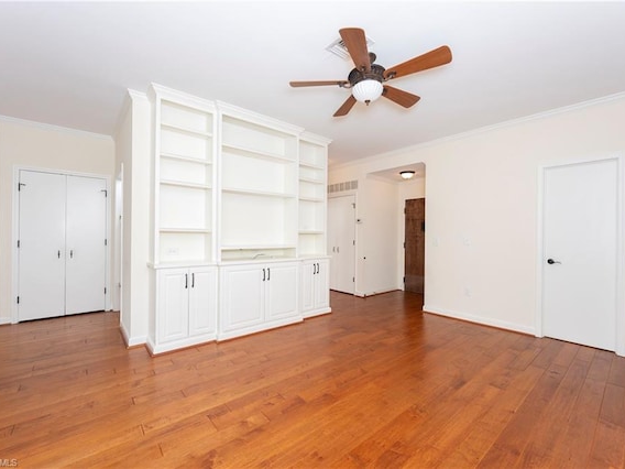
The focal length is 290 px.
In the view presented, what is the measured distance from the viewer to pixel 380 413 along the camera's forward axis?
81.5 inches

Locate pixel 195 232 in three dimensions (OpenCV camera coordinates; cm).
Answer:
(-144, -2, 364)

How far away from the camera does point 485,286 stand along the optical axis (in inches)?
160

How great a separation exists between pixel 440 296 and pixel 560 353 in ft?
5.50

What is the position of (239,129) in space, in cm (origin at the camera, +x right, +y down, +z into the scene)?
(-100, -145, 405)

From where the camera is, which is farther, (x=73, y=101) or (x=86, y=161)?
(x=86, y=161)

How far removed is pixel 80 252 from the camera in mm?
4649

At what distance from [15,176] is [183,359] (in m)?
3.76

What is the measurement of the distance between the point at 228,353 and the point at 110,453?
55.7 inches

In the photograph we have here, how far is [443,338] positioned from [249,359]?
91.8 inches

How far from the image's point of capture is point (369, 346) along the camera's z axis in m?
3.30

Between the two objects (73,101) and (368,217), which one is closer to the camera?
(73,101)

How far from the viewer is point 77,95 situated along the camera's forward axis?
3.33m

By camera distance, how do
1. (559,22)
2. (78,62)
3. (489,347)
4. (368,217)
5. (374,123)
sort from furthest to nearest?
(368,217) → (374,123) → (489,347) → (78,62) → (559,22)

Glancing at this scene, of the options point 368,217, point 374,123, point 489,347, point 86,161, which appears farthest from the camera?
point 368,217

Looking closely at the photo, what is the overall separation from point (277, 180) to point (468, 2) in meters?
3.08

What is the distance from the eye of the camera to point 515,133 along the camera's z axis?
3785 millimetres

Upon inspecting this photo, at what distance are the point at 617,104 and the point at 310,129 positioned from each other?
3.58 m

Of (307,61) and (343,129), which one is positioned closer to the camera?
(307,61)

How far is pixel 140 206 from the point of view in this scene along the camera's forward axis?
10.9 feet

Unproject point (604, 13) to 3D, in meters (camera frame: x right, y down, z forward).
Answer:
(2.02, -1.52, 1.93)

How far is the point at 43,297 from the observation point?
14.4ft

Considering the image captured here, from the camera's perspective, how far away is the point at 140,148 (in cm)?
331
